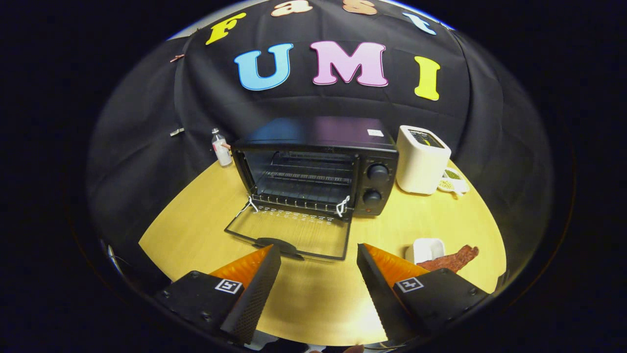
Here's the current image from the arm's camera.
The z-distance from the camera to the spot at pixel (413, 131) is 0.432 m.
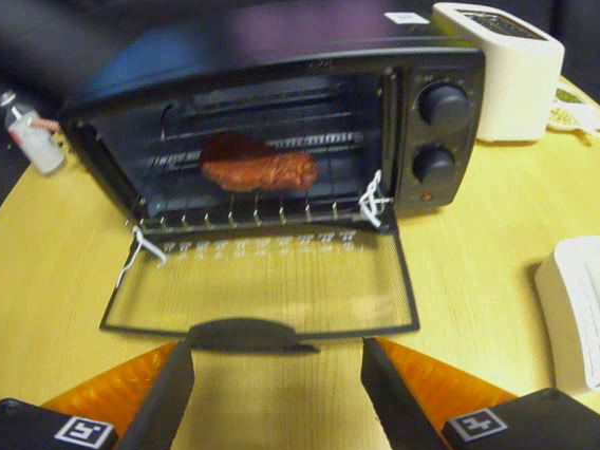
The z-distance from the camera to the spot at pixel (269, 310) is 0.284 m.
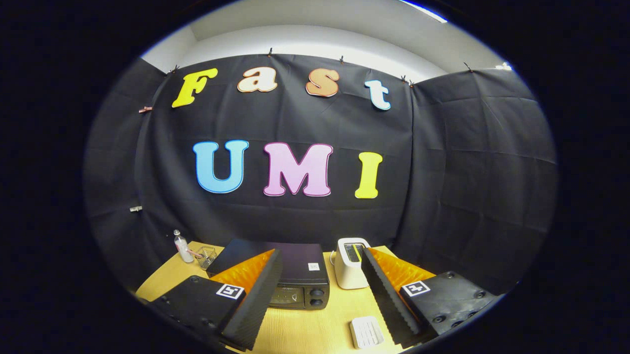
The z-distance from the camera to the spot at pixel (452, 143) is 0.770 m.
